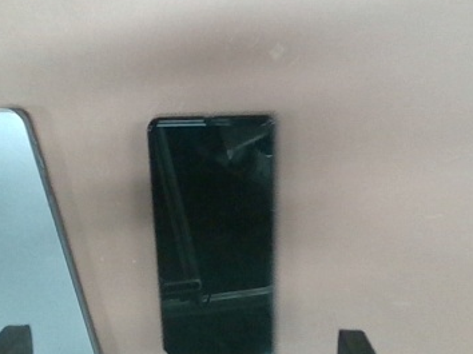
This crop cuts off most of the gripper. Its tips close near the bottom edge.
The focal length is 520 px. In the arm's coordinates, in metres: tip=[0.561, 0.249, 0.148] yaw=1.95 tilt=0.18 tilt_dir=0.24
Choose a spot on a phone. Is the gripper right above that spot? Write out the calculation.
Phone: pixel (211, 163)
Spot straight below the gripper: (209, 186)
Error right in the picture ≈ 0.002 m
Error up in the picture ≈ 0.014 m
Picture right, in the arm's axes = (cos(yaw), sin(yaw)) = (cos(1.95), sin(1.95)) = (-0.370, 0.929)
Picture up, in the arm's axes = (-sin(yaw), cos(yaw)) = (-0.929, -0.370)
Move = error right × picture right + error up × picture up = 0.002 × (-0.370, 0.929) + 0.014 × (-0.929, -0.370) = (-0.014, -0.003) m
Target = tip + move = (0.561, 0.249) + (-0.014, -0.003) = (0.547, 0.246) m
Distance to move = √((-0.014)² + (-0.003)²) = 0.014 m
Lined up (within 0.02 m)? 0.014 < 0.02, so yes
